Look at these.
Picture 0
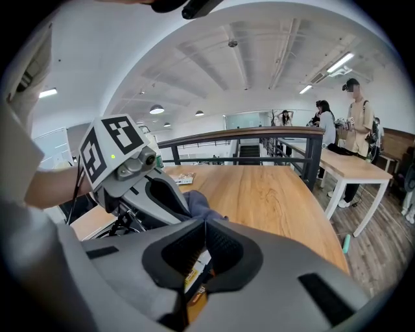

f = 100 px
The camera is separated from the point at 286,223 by 198 millimetres.
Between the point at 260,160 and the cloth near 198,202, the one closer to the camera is the cloth near 198,202.
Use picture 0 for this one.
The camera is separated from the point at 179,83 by 3255 millimetres.
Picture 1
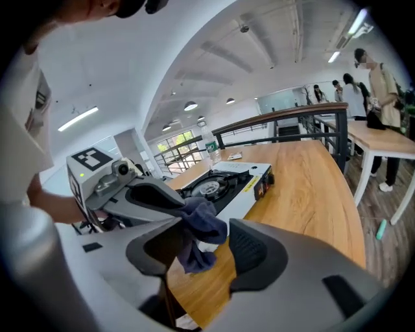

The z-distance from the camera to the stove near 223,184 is 308 millimetres.
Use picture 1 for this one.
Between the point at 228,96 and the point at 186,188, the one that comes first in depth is the point at 186,188.
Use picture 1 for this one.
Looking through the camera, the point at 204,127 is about 688 millimetres away.
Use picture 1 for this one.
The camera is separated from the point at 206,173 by 433 millimetres.
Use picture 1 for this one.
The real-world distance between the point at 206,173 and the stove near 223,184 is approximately 142 millimetres.
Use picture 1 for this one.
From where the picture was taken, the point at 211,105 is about 6014 millimetres away.
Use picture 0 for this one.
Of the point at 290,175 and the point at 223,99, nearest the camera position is the point at 290,175.
